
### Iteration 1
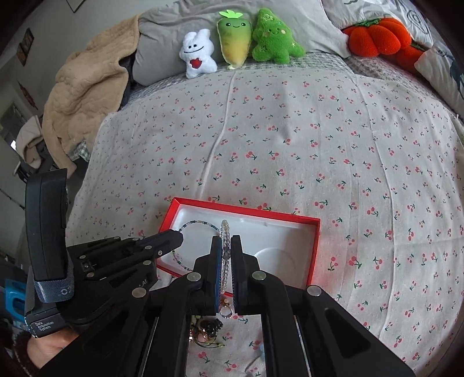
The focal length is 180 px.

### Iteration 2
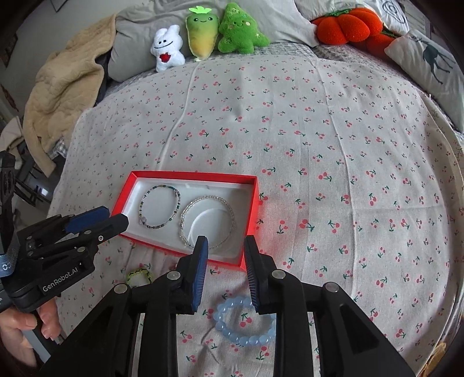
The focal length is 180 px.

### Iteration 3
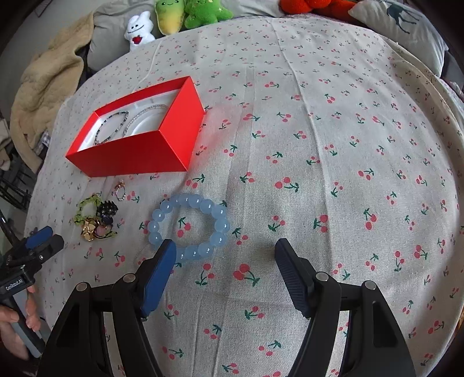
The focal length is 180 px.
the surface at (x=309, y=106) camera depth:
16.8 centimeters
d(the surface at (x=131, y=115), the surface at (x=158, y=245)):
16.5 centimeters
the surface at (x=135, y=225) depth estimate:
15.9 centimeters
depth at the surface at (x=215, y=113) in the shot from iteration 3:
19.9 centimeters
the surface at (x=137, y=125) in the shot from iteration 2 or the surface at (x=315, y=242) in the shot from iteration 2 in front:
The surface at (x=315, y=242) in the shot from iteration 2
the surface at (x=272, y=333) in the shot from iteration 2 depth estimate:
14.4 centimeters
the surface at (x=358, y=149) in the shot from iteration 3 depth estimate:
13.3 centimeters
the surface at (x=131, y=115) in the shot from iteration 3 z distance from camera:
18.7 centimeters
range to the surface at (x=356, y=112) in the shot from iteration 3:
15.0 centimeters
